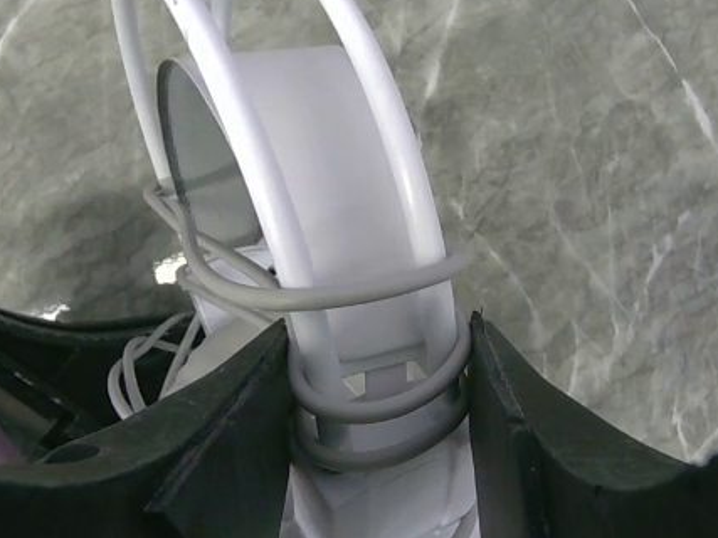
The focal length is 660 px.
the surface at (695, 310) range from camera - 0.32 m
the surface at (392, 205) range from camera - 0.13 m
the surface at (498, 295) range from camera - 0.33 m
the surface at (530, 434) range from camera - 0.08 m
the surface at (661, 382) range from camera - 0.32 m
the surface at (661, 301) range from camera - 0.32 m
